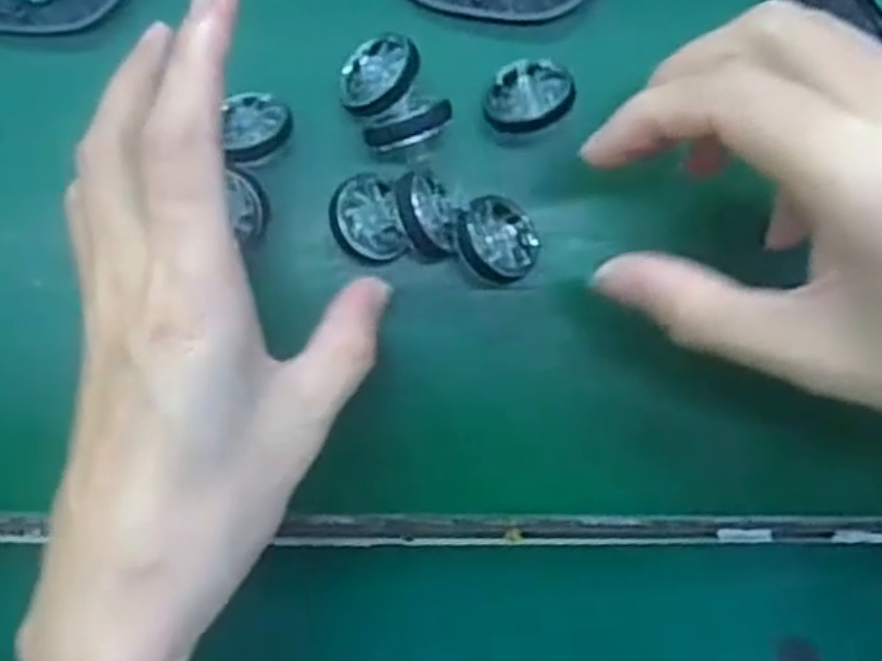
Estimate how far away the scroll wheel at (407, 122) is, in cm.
28.1
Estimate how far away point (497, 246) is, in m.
0.274
